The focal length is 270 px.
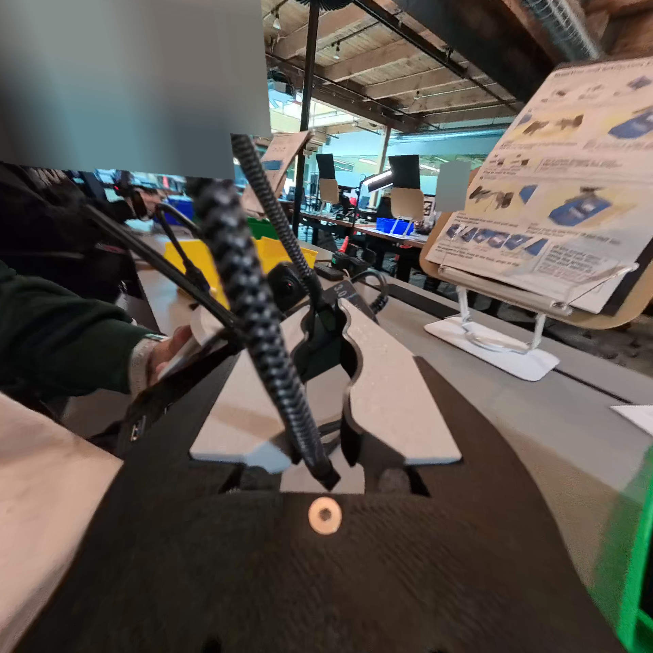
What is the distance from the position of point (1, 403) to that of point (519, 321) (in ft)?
9.921

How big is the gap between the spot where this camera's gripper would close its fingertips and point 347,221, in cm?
274.7

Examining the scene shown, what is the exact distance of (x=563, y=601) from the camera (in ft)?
0.141

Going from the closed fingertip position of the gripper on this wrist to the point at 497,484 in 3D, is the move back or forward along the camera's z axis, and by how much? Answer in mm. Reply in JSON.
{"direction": "back", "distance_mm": 94}

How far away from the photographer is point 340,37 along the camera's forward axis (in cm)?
478.5

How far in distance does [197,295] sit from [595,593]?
0.354m

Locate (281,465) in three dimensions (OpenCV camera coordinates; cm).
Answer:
(-1.2, 3.6, 7.2)

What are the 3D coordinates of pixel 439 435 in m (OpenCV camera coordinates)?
(0.028, 0.027, 0.068)

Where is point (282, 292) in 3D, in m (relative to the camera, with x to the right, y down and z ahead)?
(-0.046, -0.036, 0.288)

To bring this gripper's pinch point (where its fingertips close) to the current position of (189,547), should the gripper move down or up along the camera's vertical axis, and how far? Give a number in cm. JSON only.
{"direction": "down", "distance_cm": 5.1}

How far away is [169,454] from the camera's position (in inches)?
2.51

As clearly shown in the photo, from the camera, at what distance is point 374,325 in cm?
11.0

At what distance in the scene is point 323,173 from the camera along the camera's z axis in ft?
9.469

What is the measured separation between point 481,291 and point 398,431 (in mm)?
492

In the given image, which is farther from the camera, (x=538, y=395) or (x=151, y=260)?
(x=538, y=395)

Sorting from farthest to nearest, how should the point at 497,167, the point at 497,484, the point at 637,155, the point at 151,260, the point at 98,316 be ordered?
the point at 497,167 → the point at 637,155 → the point at 98,316 → the point at 151,260 → the point at 497,484

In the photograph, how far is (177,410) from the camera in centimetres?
7.4

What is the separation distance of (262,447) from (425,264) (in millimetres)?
571

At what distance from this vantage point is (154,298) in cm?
57.1

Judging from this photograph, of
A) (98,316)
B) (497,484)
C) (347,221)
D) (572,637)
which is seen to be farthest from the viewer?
(347,221)

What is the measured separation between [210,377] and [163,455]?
26 mm

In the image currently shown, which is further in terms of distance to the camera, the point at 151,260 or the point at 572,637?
the point at 151,260

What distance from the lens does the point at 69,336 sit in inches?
11.67

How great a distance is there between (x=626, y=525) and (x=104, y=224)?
1.313ft

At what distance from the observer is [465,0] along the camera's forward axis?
2519mm

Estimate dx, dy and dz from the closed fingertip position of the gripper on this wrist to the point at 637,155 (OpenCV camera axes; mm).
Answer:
(446, -231, 240)

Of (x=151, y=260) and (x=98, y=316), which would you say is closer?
(x=151, y=260)
